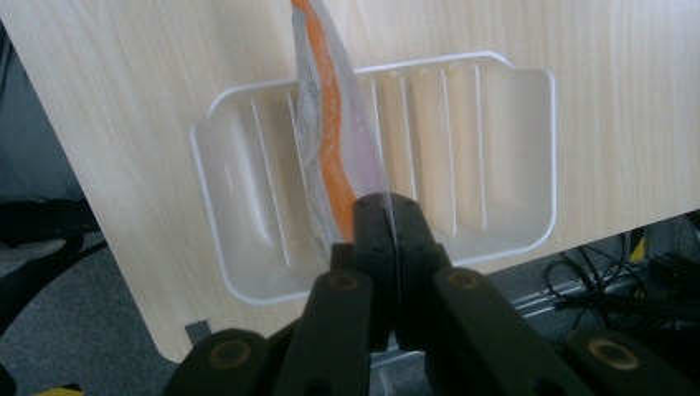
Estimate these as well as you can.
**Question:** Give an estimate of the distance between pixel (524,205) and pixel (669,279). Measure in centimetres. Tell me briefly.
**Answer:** Best guess: 127.8 centimeters.

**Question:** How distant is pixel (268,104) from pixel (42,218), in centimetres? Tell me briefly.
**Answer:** 33.8 centimeters or so.

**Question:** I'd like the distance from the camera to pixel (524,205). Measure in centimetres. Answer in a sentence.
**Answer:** I'd say 28.2 centimeters.

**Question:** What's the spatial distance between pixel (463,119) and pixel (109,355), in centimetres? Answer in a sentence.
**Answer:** The distance is about 107.5 centimeters.

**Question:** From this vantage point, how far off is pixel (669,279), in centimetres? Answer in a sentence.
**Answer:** It's 115.3 centimeters away.

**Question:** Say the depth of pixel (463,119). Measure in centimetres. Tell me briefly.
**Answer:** Around 31.4 centimeters.

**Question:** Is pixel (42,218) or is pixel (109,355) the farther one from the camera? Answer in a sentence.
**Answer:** Pixel (109,355) is more distant.

